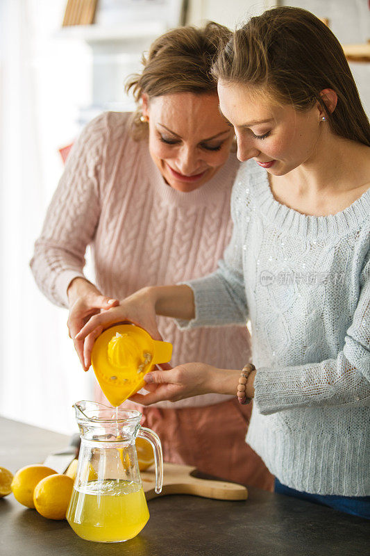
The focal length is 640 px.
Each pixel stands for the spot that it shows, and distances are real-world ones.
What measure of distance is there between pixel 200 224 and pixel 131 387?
23.6 inches

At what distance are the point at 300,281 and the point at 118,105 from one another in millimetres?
1877

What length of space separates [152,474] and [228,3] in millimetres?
1839

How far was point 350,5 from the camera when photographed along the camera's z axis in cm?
212

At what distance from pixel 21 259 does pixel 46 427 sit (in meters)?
0.86

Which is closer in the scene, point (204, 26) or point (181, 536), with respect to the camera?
point (181, 536)

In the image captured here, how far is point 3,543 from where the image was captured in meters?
1.02

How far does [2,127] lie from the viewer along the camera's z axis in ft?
10.4

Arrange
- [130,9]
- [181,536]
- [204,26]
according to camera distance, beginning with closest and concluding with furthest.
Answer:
[181,536] < [204,26] < [130,9]

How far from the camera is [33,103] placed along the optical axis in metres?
3.16

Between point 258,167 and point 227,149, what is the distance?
91 mm

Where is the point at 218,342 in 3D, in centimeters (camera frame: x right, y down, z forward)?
(9, 17, 168)

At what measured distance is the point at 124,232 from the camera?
1647 mm

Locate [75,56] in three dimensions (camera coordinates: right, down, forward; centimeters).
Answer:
(-52, -104, 303)

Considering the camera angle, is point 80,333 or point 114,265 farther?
point 114,265

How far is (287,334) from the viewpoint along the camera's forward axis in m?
1.27

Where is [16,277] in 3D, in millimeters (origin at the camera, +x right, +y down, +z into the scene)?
(-838, -2, 3199)

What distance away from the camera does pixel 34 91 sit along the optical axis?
3166 millimetres

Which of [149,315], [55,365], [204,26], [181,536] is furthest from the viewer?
[55,365]

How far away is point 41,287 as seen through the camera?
162 cm

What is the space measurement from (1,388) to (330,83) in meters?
2.62

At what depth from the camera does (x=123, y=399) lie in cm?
119

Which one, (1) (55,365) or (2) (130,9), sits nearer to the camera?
(2) (130,9)
